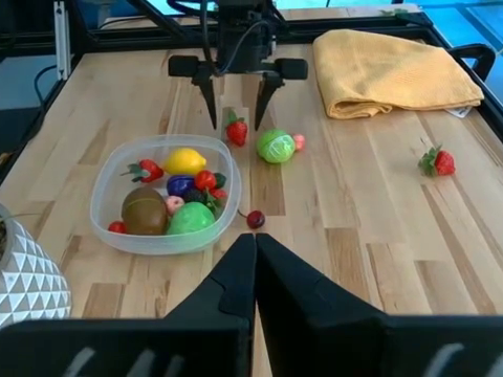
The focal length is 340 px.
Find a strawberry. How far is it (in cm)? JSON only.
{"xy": [436, 161], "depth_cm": 43.4}
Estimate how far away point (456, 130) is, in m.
0.502
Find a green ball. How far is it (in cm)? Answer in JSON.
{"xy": [276, 146], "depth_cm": 45.1}
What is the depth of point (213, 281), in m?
0.072
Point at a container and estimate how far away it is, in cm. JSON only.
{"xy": [112, 187], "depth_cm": 46.3}
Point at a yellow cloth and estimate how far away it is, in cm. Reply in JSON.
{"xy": [383, 72], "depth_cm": 54.8}
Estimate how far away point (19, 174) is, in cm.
49.0
